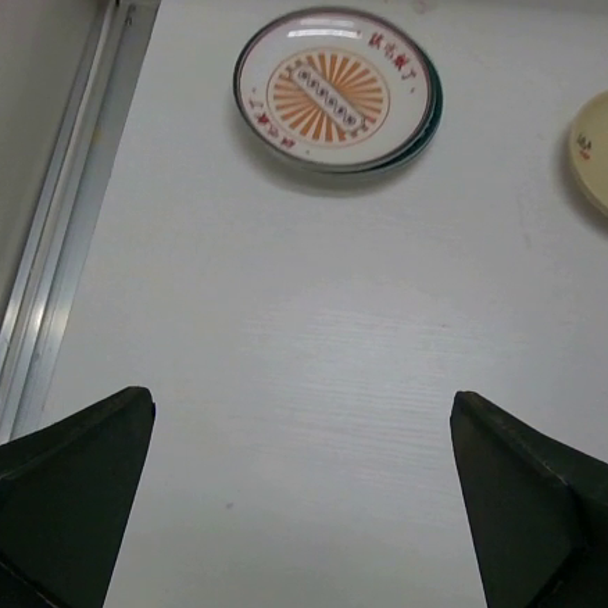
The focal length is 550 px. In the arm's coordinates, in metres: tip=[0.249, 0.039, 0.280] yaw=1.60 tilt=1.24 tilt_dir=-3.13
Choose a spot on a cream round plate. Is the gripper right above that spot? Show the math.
Cream round plate: at (331, 82)
Where the gripper would land: (297, 486)
Error right in the picture ≈ 0.025 m
Error up in the picture ≈ 0.363 m
Picture right, in the arm's axes = (cos(yaw), sin(yaw)) = (cos(1.60), sin(1.60)) = (-0.029, 1.000)
Picture up, in the arm's axes = (-sin(yaw), cos(yaw)) = (-1.000, -0.029)
Move = error right · picture right + error up · picture up = 0.025 · (-0.029, 1.000) + 0.363 · (-1.000, -0.029) = (-0.364, 0.014) m
Goal = tip + move = (0.249, 0.039) + (-0.364, 0.014) = (-0.115, 0.053) m
Length of the move = √((-0.364)² + 0.014²) = 0.364 m
Lined up (within 0.02 m)? 0.364 ≥ 0.02, so no
